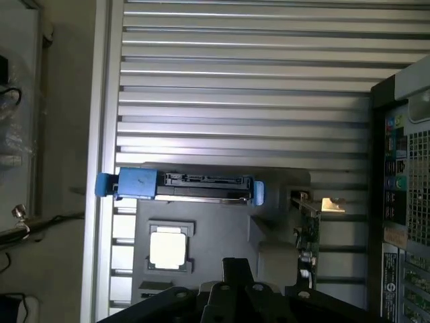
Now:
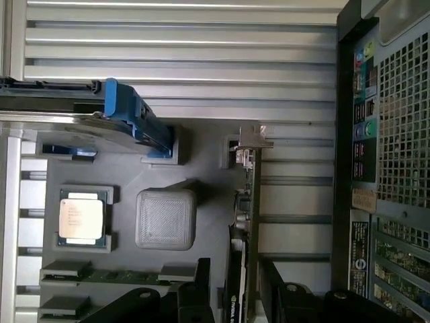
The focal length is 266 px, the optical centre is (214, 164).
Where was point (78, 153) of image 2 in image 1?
hidden
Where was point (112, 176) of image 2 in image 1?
[191, 213]
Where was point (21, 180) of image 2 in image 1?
[113, 214]
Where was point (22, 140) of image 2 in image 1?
hidden
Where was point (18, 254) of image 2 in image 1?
[111, 275]
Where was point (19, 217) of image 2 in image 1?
[112, 244]
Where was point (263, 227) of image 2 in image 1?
hidden
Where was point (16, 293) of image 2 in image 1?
[109, 307]
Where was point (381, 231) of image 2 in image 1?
[408, 262]
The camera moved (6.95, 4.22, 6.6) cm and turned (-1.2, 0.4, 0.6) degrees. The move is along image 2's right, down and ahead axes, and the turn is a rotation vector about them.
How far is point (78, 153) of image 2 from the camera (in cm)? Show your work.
Same point in image 1: hidden, so can't triangulate
Depth by eye ≈ 25.3 cm
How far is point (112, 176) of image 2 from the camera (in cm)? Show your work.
Same point in image 1: (191, 213)
Lens distortion: small
With the camera's turn undone = (191, 213) rotated by (1.2, -0.4, -0.6) degrees = (190, 208)
Disparity in x = 190 − 112 = 78 px
Pixels from centre = 190 − 214 = -24 px
Depth = (focal length × move right − pixels from centre × move ahead) / disparity = (266 × 6.95 − (-24) × 6.6) / 78 = (1848.7 − (-158.4)) / 78 = 2007.1 / 78 = 25.7 cm
